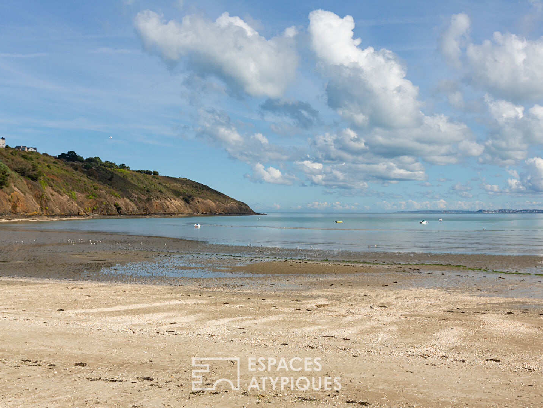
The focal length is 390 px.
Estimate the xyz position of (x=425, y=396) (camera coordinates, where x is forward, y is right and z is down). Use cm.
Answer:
(694, 272, 340)

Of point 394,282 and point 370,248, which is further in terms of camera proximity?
point 370,248

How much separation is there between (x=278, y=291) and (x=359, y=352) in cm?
1000

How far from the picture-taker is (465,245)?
157 feet

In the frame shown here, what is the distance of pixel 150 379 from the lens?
7.33 m

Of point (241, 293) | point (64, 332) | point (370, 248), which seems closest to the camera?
point (64, 332)

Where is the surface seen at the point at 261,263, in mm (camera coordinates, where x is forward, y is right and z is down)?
(30615, -761, 4647)

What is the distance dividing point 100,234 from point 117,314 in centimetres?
5232

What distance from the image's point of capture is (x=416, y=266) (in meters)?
29.3

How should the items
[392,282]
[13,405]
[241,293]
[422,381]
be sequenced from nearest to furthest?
[13,405]
[422,381]
[241,293]
[392,282]

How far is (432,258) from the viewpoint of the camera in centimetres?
3438

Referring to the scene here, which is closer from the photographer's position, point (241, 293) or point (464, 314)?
point (464, 314)

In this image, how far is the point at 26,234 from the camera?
5562 cm

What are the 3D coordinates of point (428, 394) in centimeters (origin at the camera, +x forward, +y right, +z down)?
(703, 281, 341)

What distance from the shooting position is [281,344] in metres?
9.93

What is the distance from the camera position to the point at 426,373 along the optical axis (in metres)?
8.12

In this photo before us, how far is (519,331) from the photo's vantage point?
1177cm

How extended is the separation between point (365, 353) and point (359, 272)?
17.0 metres

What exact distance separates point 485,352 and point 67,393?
9.30m

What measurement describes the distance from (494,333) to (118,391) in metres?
10.4

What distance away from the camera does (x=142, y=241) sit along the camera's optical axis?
50.5m

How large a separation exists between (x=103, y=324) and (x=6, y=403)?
547 centimetres
